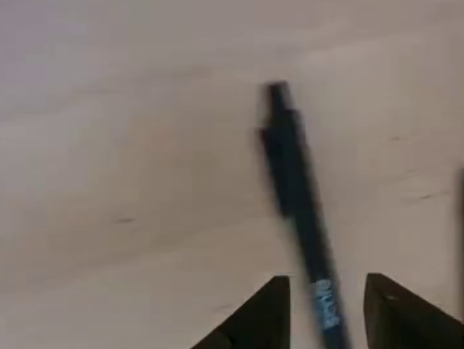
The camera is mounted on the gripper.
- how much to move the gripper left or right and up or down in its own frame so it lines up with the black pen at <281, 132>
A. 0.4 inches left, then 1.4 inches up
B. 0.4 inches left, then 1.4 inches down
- A
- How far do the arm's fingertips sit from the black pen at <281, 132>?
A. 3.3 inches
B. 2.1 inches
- B
